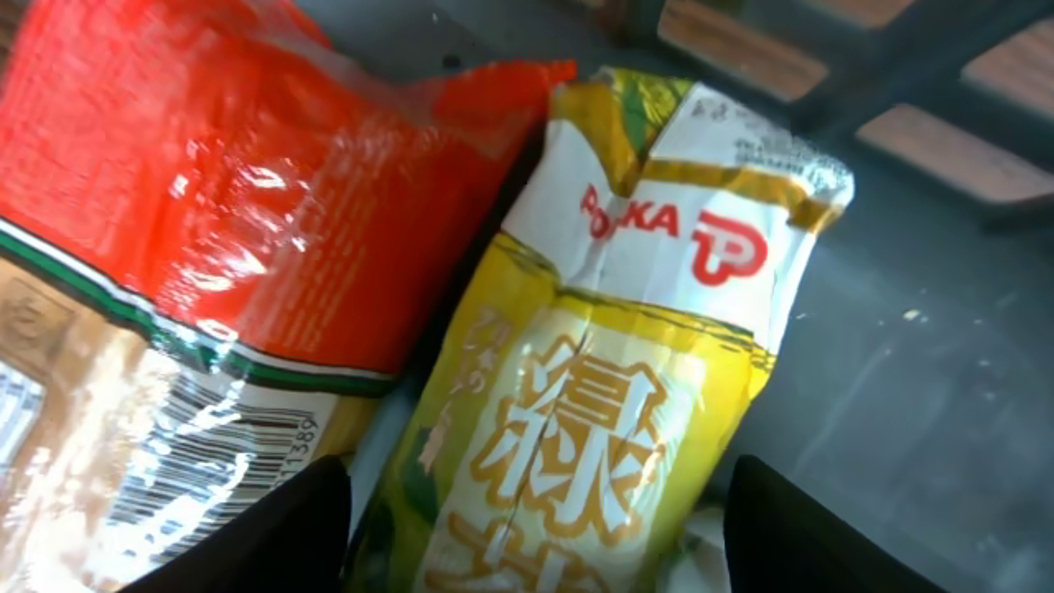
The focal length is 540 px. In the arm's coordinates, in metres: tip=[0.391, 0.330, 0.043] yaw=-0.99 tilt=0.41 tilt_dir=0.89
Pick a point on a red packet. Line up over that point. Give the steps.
Red packet: at (214, 214)
Going straight down, the gripper lands at: (524, 486)
Gap right in the picture ≈ -0.047 m
Gap up in the picture ≈ 0.047 m
Picture right, in the arm's axes = (cos(yaw), sin(yaw)) = (cos(-0.99), sin(-0.99)) = (0.549, -0.836)
Picture up, in the arm's axes = (-sin(yaw), cos(yaw)) = (0.836, 0.549)
Move = gap right × picture right + gap up × picture up = -0.047 × (0.549, -0.836) + 0.047 × (0.836, 0.549) = (0.013, 0.065) m
Target = tip + move = (0.391, 0.330) + (0.013, 0.065) = (0.404, 0.395) m
Length of the move = √(0.013² + 0.065²) = 0.066 m
Lined up to begin with (within 0.02 m)? 0.066 ≥ 0.02, so no
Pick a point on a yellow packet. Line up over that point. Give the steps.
Yellow packet: at (610, 412)
Going straight down, the gripper lands at: (524, 486)
Gap right in the picture ≈ 0.013 m
Gap up in the picture ≈ 0.022 m
Picture right, in the arm's axes = (cos(yaw), sin(yaw)) = (cos(-0.99), sin(-0.99)) = (0.549, -0.836)
Picture up, in the arm's axes = (-sin(yaw), cos(yaw)) = (0.836, 0.549)
Move = gap right × picture right + gap up × picture up = 0.013 × (0.549, -0.836) + 0.022 × (0.836, 0.549) = (0.026, 0.001) m
Target = tip + move = (0.391, 0.330) + (0.026, 0.001) = (0.417, 0.331) m
Length of the move = √(0.026² + 0.001²) = 0.026 m
Lined up to begin with (within 0.02 m)? 0.026 ≥ 0.02, so no
